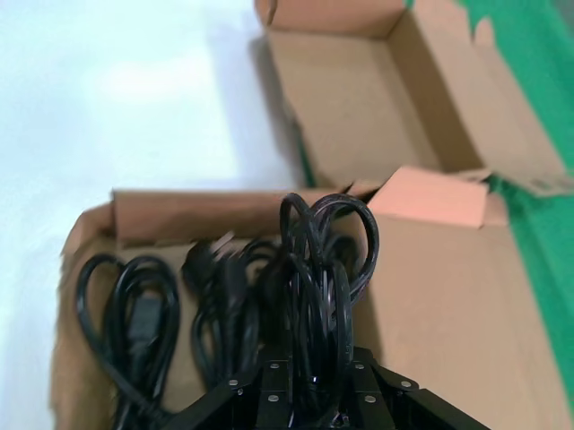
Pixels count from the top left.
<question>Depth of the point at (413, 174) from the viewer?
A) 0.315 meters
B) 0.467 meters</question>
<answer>A</answer>
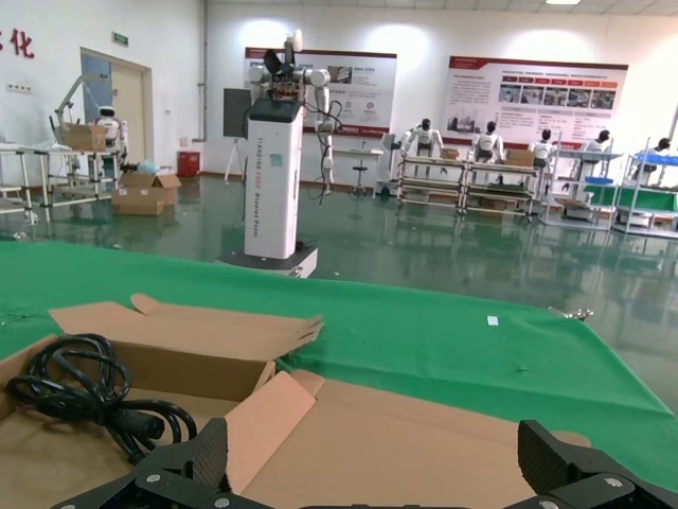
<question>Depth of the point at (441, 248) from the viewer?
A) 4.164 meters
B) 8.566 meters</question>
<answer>A</answer>
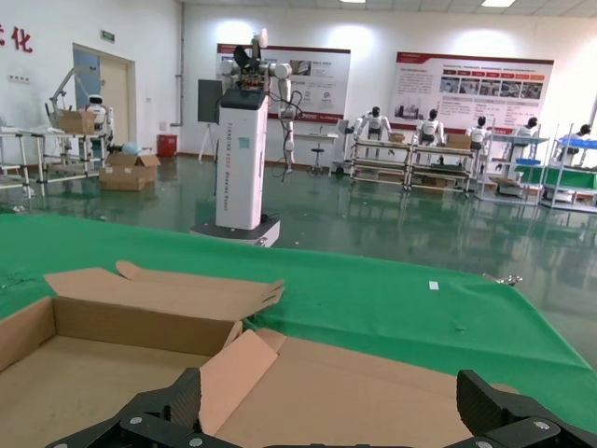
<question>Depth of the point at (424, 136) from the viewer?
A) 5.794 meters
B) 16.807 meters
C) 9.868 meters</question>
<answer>A</answer>
